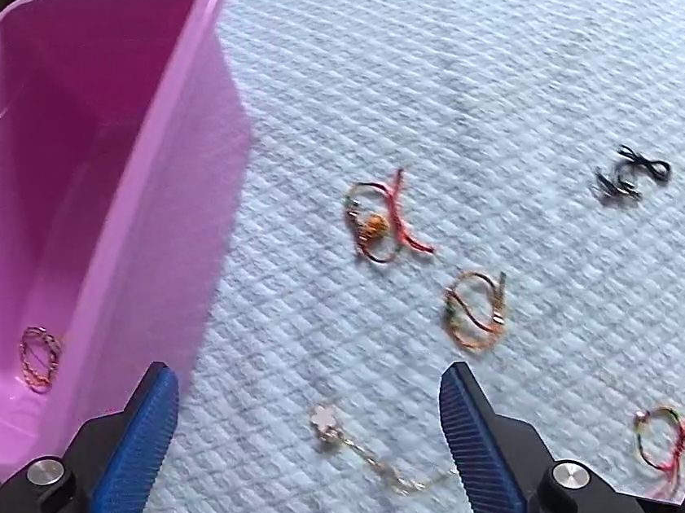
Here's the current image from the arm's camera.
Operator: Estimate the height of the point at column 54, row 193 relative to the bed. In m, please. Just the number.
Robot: 0.019
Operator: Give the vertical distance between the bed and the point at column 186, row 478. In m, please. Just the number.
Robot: 0.000
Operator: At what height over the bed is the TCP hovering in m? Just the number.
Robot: 0.252
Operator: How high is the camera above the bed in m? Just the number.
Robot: 0.384
